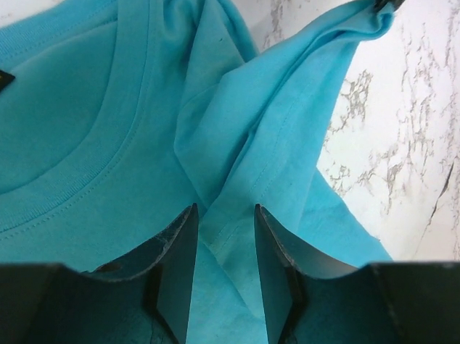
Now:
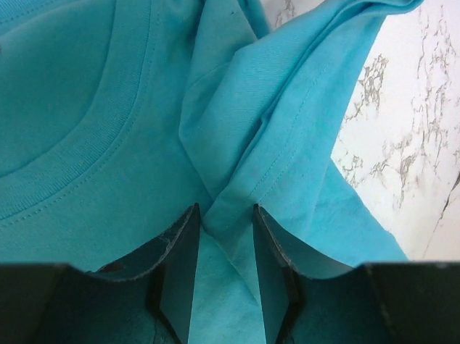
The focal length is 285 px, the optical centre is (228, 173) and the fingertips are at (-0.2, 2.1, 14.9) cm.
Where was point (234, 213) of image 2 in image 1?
[225, 220]
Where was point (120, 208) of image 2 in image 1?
[120, 216]
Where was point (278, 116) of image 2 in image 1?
[263, 130]
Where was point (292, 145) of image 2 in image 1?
[278, 156]
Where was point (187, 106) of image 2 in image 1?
[181, 123]
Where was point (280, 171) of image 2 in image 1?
[269, 180]
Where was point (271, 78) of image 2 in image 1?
[256, 97]
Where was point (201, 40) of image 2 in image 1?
[193, 63]
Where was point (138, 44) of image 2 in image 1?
[137, 69]
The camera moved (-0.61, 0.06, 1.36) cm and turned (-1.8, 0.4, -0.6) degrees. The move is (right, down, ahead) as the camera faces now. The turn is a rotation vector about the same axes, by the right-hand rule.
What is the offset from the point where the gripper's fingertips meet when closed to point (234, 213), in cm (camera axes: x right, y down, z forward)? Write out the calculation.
In image 1: (225, 220)
Lens distortion: small
Without the rotation = (225, 220) rotated by (1.8, -0.4, 0.6) degrees = (223, 211)
Shift in x = 223 − 234 = -11 px
Pixels from centre = 223 − 228 = -5 px
Depth = (focal length × move right − pixels from centre × move ahead) / shift = (285 × (-0.61) − (-5) × 1.36) / (-11) = (-173.85 − (-6.8)) / (-11) = -167.05 / (-11) = 15.2 cm
Right of the camera = (x − centre x) × depth / focal length = (234 − 228) × 15.2 / 285 = 0.3 cm
Down from the camera = (y − centre y) × depth / focal length = (213 − 173) × 15.2 / 285 = 2.1 cm
Offset = (right, down, depth) − fingertips = (0.3, 2.1, 15.2) − (-0.2, 2.1, 14.9) = (0.5, 0.0, 0.3) cm
Between the fingers? yes
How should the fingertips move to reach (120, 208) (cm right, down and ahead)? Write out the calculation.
In image 1: (120, 216)
Lens distortion: small
Without the rotation = (120, 216) rotated by (1.8, -0.4, 0.6) degrees = (118, 206)
Shift in x = 118 − 120 = -2 px, too small to triangulate
Depth ≈ 13.3 cm
Right of the camera = (x − centre x) × depth / focal length = (120 − 228) × 13.3 / 285 = -5.0 cm
Down from the camera = (y − centre y) × depth / focal length = (208 − 173) × 13.3 / 285 = 1.6 cm
Offset = (right, down, depth) − fingertips = (-5.0, 1.6, 13.3) − (-0.2, 2.1, 14.9) = (-4.8, -0.5, -1.6) cm
Between the fingers? maybe
